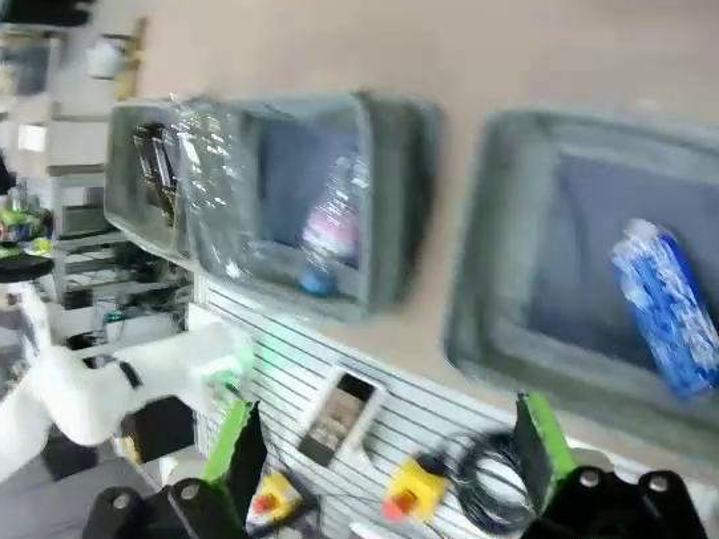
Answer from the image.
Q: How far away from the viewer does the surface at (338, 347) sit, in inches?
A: About 30.6 inches.
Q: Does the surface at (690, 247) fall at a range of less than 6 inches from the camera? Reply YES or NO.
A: NO.
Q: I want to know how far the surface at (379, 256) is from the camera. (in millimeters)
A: About 427 millimeters.
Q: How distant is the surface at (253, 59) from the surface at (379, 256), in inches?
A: About 15.3 inches.
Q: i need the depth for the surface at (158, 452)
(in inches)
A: About 86.7 inches.
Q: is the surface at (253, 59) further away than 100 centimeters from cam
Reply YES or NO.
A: NO.
